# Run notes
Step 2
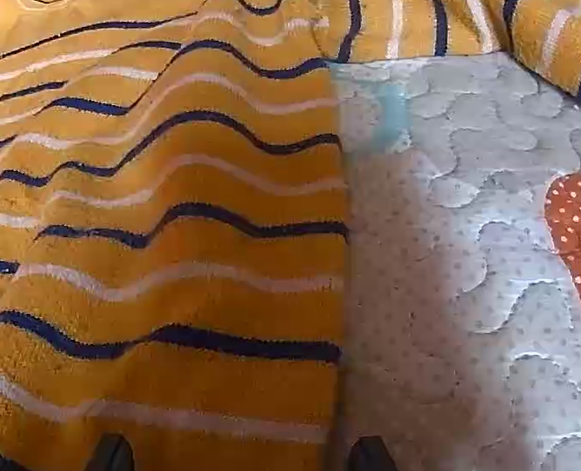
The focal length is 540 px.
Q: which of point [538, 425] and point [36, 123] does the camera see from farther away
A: Point [36, 123] is the more distant one.
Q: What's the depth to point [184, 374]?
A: Its depth is about 5.0 inches.
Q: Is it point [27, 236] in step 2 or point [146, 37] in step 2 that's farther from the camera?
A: I think point [146, 37] in step 2.
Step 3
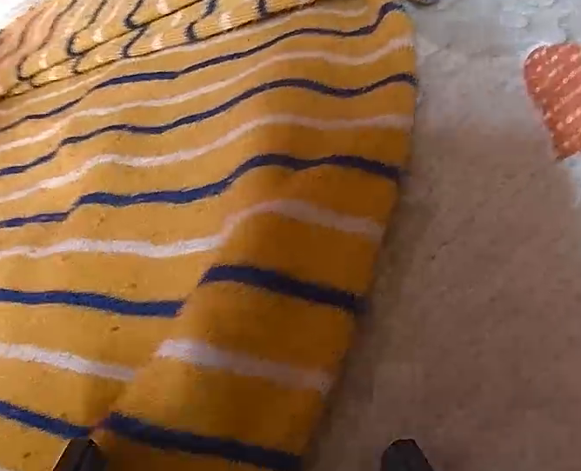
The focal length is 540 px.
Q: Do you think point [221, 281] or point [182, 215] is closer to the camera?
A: Point [221, 281] is closer to the camera.
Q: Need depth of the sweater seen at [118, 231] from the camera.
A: The depth is 7.5 inches.
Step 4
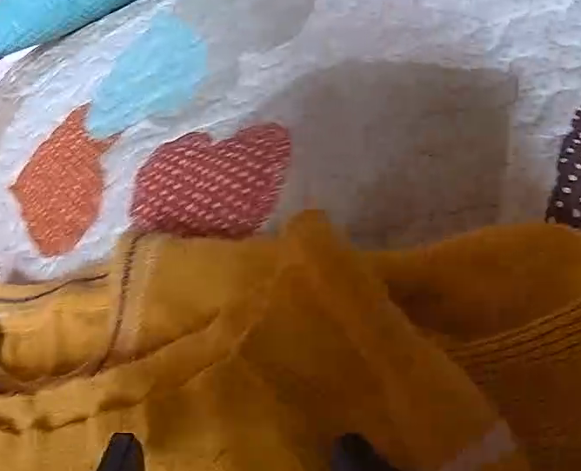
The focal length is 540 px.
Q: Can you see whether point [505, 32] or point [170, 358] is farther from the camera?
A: My answer is point [505, 32].
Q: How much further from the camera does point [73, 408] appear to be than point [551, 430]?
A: Point [73, 408] is 2.7 inches farther back.
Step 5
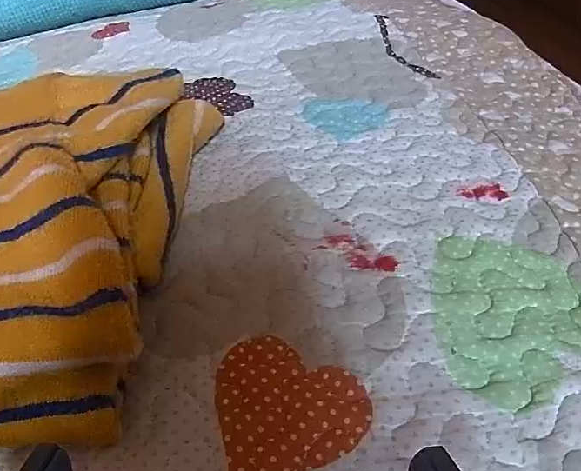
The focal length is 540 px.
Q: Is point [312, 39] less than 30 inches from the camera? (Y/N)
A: Y
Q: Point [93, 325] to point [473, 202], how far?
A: I get 7.8 inches.
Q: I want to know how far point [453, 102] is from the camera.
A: Roughly 13.7 inches.
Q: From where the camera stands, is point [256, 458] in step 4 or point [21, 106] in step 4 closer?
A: It looks like point [256, 458] in step 4 is nearer.
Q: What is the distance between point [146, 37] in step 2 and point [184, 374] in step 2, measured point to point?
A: roughly 7.4 inches
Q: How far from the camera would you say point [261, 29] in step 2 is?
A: That's 8.5 inches.
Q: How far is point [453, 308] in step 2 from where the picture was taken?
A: 5.5 inches from the camera.
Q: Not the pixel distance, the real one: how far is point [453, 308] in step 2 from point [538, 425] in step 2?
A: Just about 1.6 inches.
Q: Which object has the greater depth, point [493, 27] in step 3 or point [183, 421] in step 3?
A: Point [493, 27] in step 3 is deeper.
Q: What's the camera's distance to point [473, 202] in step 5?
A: 10.6 inches from the camera.
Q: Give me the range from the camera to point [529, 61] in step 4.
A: The depth is 6.6 inches.
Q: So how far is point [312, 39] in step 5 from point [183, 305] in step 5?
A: 12.0 inches or so.
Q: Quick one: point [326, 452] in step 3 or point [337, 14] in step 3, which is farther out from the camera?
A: Point [337, 14] in step 3 is the more distant one.
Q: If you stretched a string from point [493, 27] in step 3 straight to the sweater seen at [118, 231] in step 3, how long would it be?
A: They're about 7.0 inches apart.
